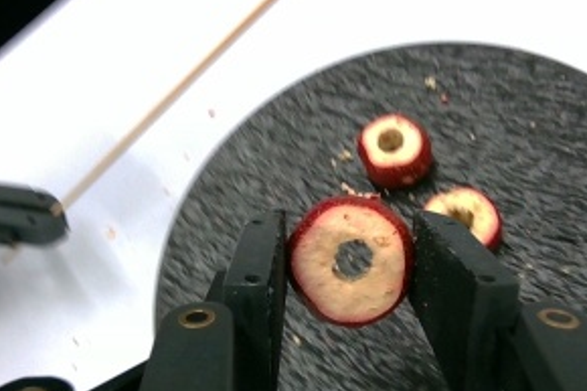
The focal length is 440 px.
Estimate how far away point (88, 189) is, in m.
0.279
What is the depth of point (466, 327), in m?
0.072
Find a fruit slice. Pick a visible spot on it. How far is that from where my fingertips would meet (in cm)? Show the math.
Where the fingertips would meet: at (345, 240), depth ≈ 11.2 cm
Fruit slice: at (351, 296), depth ≈ 8.3 cm
Forward = object depth − fingertip depth = 8.3 − 11.2 = -2.9 cm
Right of the fingertips ≈ -0.1 cm
Down from the fingertips ≈ 0.9 cm
Total distance = √(forward² + right² + down²) = √((-2.9)² + (-0.1)² + 0.9²) = 3.0 cm
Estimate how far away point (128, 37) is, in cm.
34.3
